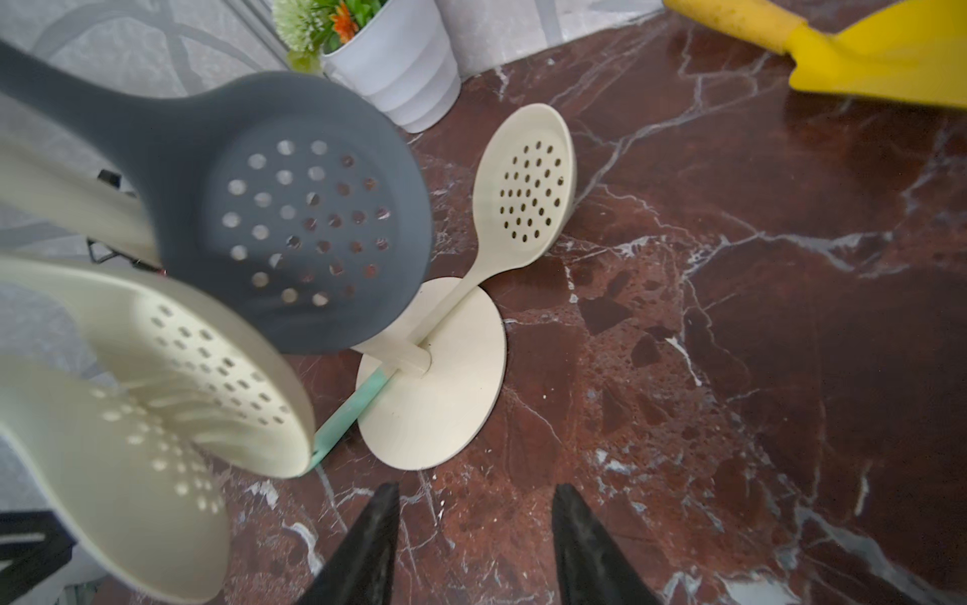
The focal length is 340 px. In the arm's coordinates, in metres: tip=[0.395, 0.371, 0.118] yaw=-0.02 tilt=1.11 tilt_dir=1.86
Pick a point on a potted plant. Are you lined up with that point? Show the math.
Potted plant: pixel (381, 45)
Spot straight below the gripper: (582, 516)
Offset right in the image ~ -0.102 m
Offset up in the image ~ 0.362 m
Image right, in the arm's axes = (cos(yaw), sin(yaw)) = (cos(-0.02), sin(-0.02)) = (1.000, -0.020)
Image up, in the arm's axes = (-sin(yaw), cos(yaw)) = (0.020, 1.000)
Move = offset right * image right + offset up * image up = -0.102 * (1.000, -0.020) + 0.362 * (0.020, 1.000) = (-0.095, 0.364) m
Goal = tip + move = (0.395, 0.371) + (-0.095, 0.364) = (0.300, 0.735) m
Distance to move = sqrt((-0.095)**2 + 0.364**2) = 0.376 m
Lined up (within 0.02 m)? 0.376 >= 0.02, so no
